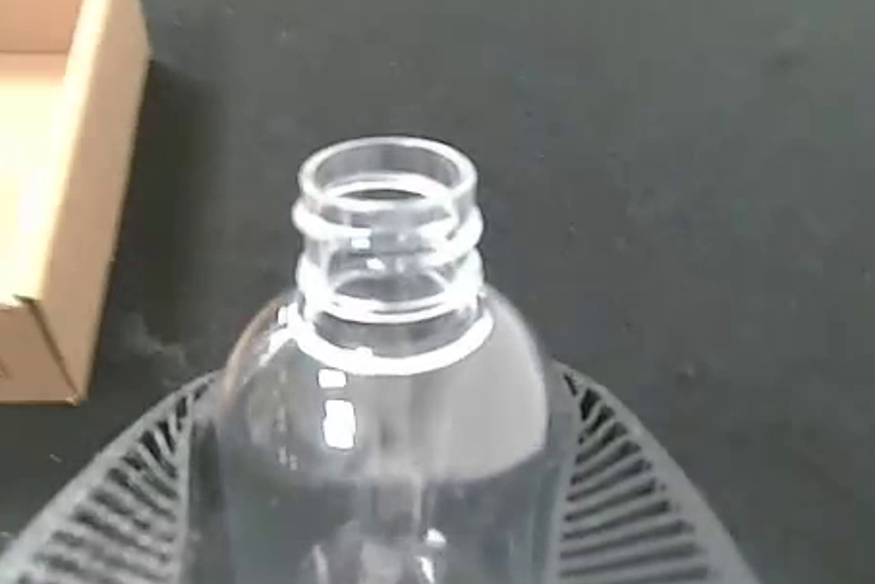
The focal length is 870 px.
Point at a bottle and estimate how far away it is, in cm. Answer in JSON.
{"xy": [393, 426], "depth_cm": 10.0}
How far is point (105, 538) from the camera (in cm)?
9.6
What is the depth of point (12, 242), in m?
0.277
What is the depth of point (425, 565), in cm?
10.0
